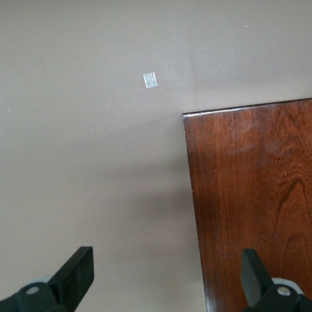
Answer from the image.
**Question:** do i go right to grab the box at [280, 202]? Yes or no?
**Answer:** yes

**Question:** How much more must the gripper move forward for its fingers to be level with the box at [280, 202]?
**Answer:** roughly 20.8 cm

